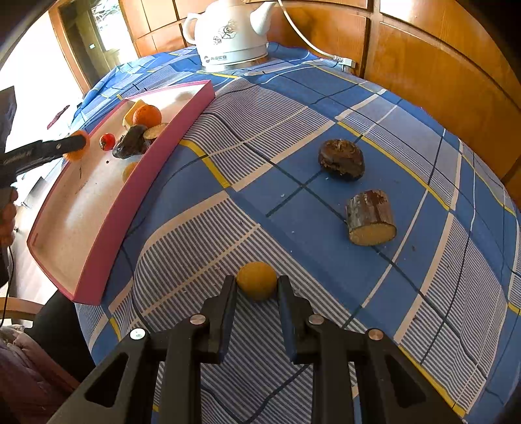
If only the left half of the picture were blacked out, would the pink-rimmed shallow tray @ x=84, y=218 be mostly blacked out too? yes
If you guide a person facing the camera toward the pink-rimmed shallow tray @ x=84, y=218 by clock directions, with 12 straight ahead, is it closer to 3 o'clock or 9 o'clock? 3 o'clock
